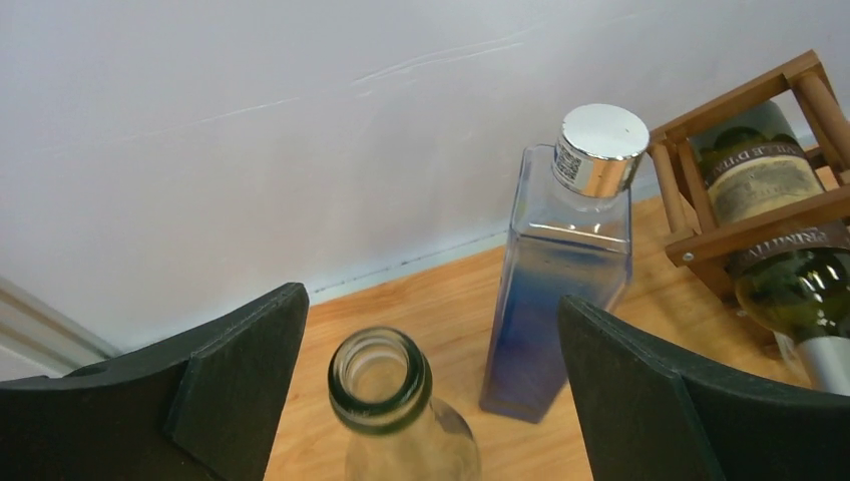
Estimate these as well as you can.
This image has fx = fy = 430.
Question: Is the Euclidean distance from the gripper fingertips to the cap seen at (603, 140) at most 4.1 centimetres? Return JSON.
Answer: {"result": false}

Question: Gripper needs to line up with the wine bottle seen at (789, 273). Right or left? Return JSON.
Answer: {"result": "right"}

Question: which direction in depth does the cap seen at (603, 140) travel to get to the wine bottle: farther from the camera or closer to it? Return JSON.
Answer: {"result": "farther"}

Question: Should the cap seen at (603, 140) go down or up in the frame in order to reach the wine bottle? Return JSON.
Answer: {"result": "down"}

